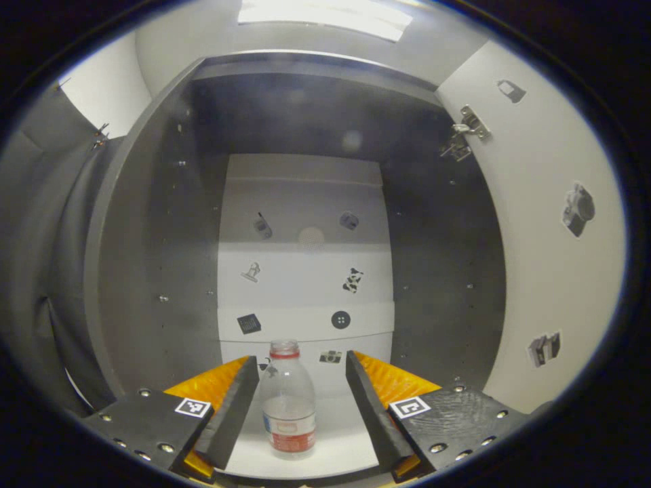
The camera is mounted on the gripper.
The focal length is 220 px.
In this picture, how far from the camera is the bottle @ x=289, y=400?
16.5 cm

If I'm looking through this camera, how far away is point x=282, y=208?
43.7 cm

From the camera, how far is point x=446, y=291?
29.5 cm

How far does the camera sit from point x=258, y=297?
38.1 cm

